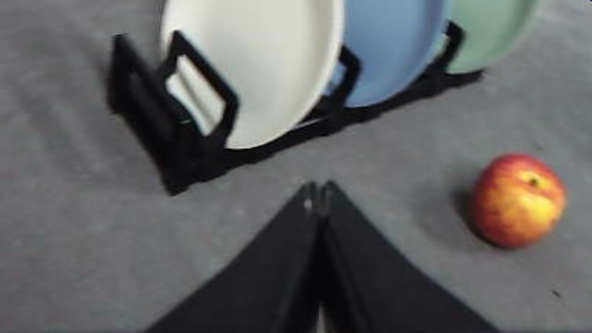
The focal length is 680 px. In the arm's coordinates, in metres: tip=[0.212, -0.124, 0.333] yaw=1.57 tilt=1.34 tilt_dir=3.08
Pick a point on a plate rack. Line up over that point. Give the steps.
Plate rack: at (164, 110)
Going straight down, the gripper lands: below the image
Gap right in the image ≈ -0.068 m
Gap up in the image ≈ 0.325 m
Image right, in the arm's axes = (cos(yaw), sin(yaw)) = (cos(1.57), sin(1.57)) = (0.001, 1.000)
Image up, in the arm's axes = (-sin(yaw), cos(yaw)) = (-1.000, 0.001)
Move = gap right × image right + gap up × image up = -0.068 × (0.001, 1.000) + 0.325 × (-1.000, 0.001) = (-0.325, -0.068) m
New position = tip + move = (0.212, -0.124) + (-0.325, -0.068) = (-0.113, -0.192) m
Distance to move = √((-0.325)² + (-0.068)²) = 0.332 m
Lined up already (within 0.02 m)? 0.332 ≥ 0.02, so no
